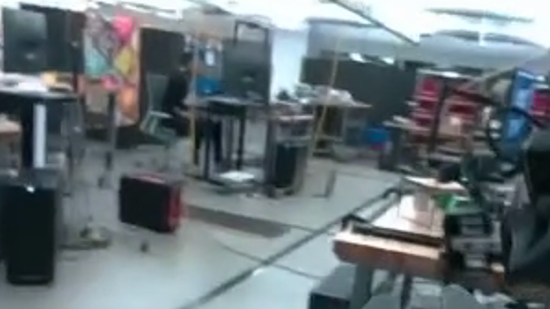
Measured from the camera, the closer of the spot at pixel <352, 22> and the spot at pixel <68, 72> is the spot at pixel <68, 72>.
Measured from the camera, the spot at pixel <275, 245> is 474 cm away.
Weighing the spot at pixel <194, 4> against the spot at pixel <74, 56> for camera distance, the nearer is the spot at pixel <74, 56>.
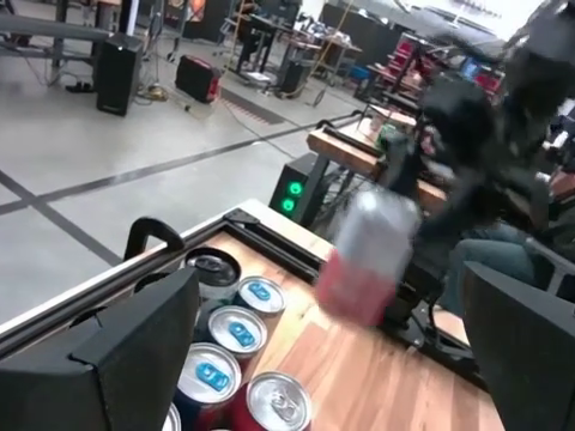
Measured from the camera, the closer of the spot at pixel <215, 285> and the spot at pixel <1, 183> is the spot at pixel <215, 285>.
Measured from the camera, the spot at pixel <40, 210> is 201 cm away.
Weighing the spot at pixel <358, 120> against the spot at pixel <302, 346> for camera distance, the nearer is the spot at pixel <302, 346>.
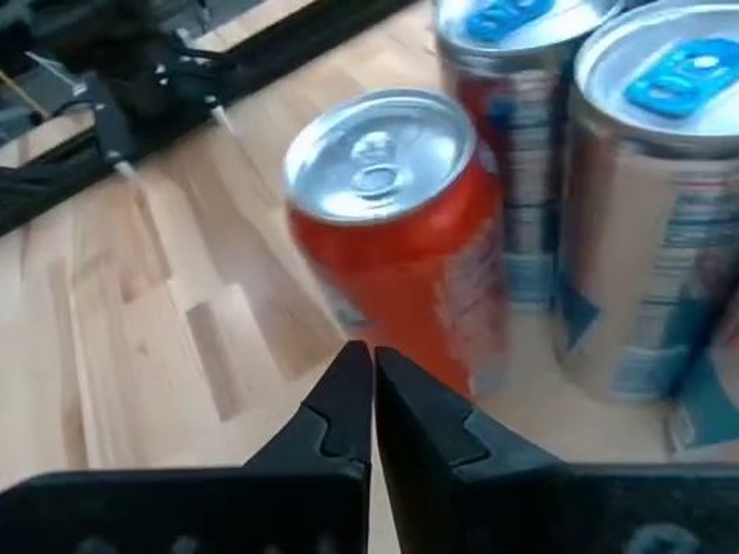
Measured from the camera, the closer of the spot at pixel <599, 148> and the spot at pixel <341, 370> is the spot at pixel <341, 370>.
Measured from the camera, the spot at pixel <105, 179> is 48 cm away.
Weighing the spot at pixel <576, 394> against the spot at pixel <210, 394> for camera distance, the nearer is the spot at pixel <576, 394>.
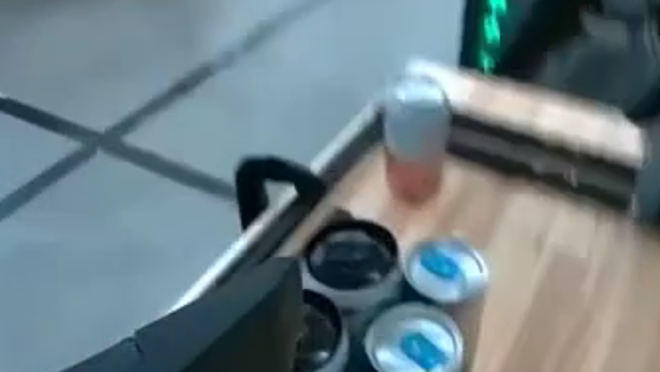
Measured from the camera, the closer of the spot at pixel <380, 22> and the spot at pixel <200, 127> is the spot at pixel <200, 127>.
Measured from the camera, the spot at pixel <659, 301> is 57 cm away.
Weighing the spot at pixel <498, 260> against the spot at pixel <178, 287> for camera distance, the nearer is the spot at pixel <498, 260>.
